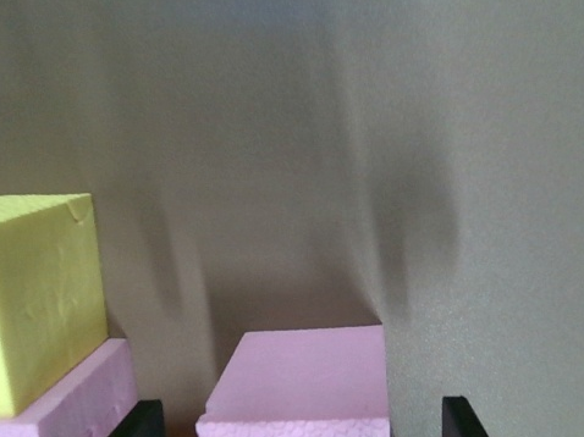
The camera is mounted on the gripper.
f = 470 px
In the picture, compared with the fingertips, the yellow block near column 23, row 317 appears higher.
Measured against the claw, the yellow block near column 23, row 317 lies left.
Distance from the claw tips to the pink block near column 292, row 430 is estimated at 3 cm.
